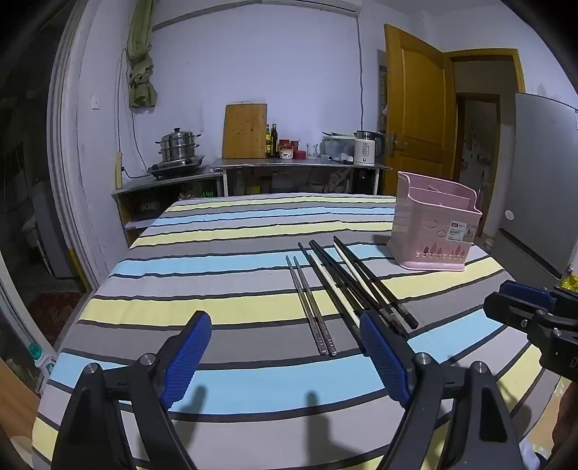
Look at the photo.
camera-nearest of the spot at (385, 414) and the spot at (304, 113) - The spot at (385, 414).
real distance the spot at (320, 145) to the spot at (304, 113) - 0.29 m.
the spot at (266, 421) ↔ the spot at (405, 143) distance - 1.80 m.
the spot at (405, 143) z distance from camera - 1.36 m.
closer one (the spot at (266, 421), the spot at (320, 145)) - The spot at (266, 421).
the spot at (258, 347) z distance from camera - 0.20 m.
